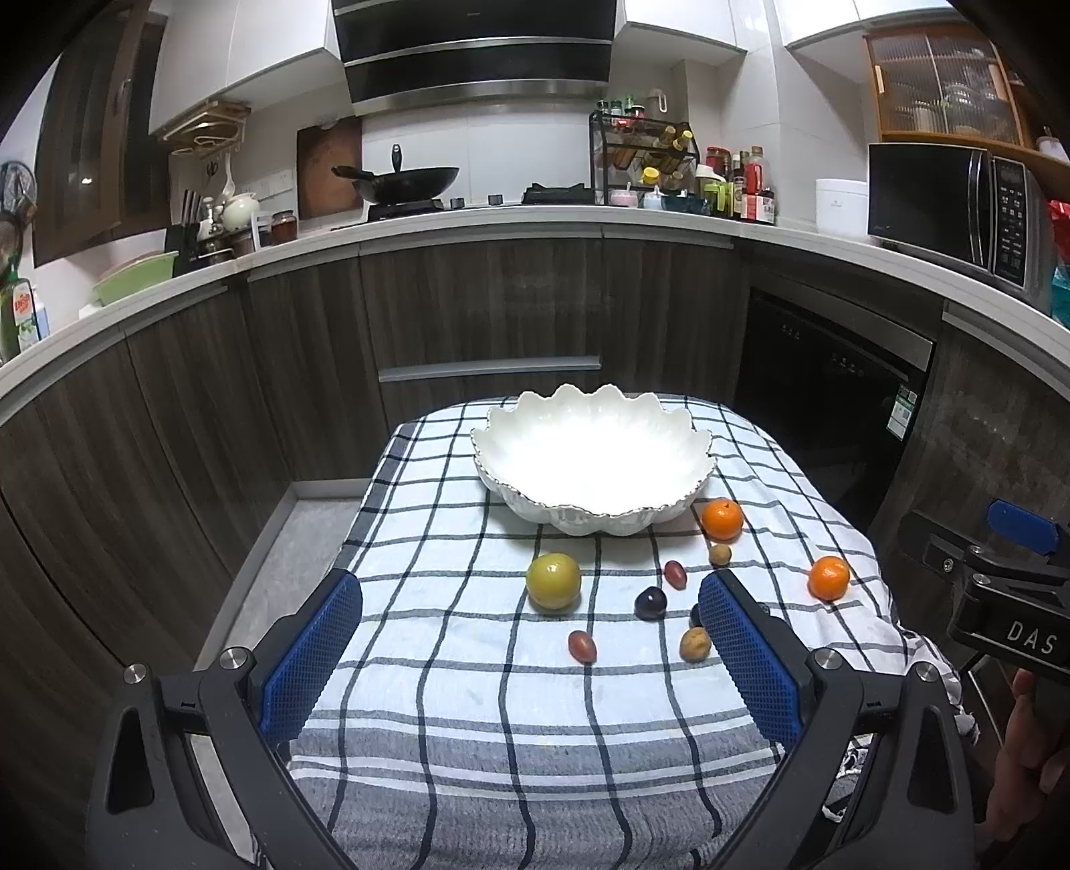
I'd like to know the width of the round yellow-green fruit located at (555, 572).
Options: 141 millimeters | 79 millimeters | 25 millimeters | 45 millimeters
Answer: 45 millimeters
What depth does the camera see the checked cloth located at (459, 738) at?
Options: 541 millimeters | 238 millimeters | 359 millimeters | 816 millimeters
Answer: 238 millimeters
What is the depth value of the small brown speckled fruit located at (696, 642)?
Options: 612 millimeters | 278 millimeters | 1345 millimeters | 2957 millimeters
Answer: 278 millimeters
